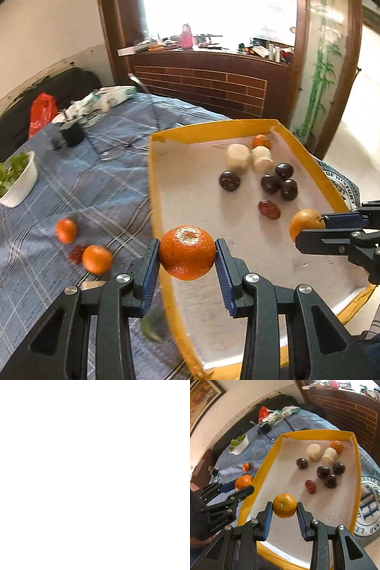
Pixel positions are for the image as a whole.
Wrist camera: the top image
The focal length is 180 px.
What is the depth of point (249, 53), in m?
0.641
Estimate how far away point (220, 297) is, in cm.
16.2
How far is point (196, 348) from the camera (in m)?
0.129
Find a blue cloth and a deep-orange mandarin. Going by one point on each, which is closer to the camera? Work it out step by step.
Blue cloth: at (72, 187), depth ≈ 28.0 cm
Deep-orange mandarin: at (187, 251), depth ≈ 9.9 cm
Comparison: 9.9 < 28.0
Closer: deep-orange mandarin
